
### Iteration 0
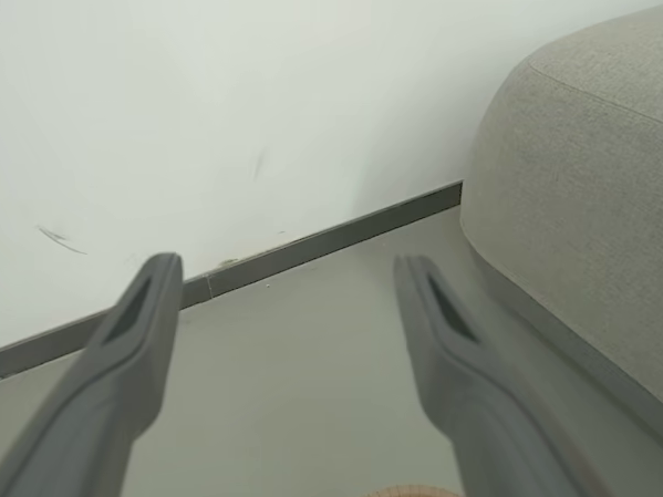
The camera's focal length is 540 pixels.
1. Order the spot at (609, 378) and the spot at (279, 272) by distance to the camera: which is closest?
spot at (609, 378)
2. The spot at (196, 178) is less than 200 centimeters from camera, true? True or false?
true
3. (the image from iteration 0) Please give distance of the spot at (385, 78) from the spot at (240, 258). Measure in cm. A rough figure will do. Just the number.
33

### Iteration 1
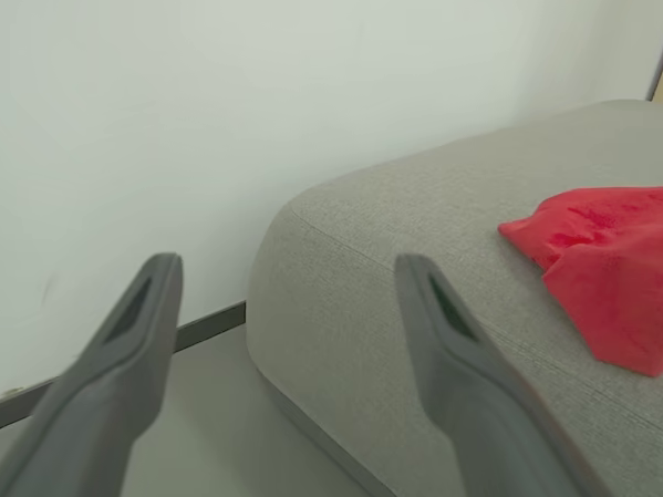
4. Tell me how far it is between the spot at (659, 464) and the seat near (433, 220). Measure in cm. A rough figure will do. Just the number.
29
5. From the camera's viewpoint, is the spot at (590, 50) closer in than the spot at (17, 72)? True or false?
false
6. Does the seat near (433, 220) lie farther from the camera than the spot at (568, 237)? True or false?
true
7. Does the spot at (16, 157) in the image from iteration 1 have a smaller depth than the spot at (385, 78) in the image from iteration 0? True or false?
true
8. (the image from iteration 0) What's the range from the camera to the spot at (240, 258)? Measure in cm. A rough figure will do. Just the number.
79
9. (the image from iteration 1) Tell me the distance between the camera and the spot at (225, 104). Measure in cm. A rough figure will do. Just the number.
76
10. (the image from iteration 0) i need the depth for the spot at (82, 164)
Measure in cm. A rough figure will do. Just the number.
61
